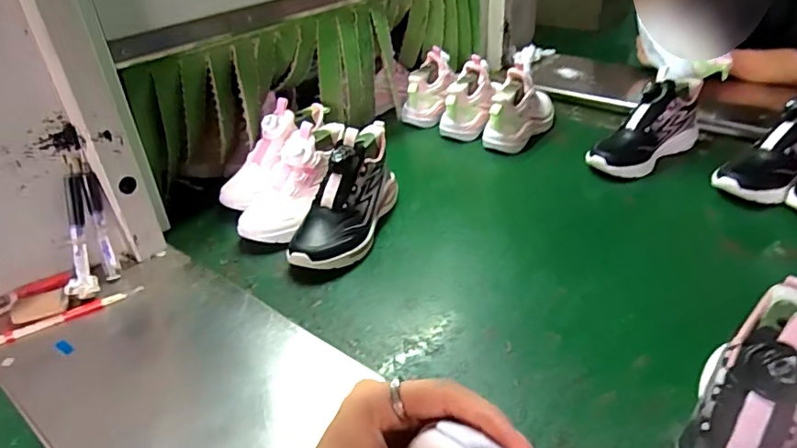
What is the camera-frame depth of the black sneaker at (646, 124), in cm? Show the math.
Edges: (702, 82), (615, 177)
Physical size across the line of sight ≈ 21.0 cm
Apparent size = sqrt((702 - 615)^2 + (177 - 82)^2) = 129 px
Focal length ≈ 540 px
Depth = focal length * physical size / apparent size = 540 * 21.0 / 129 = 87.9 cm
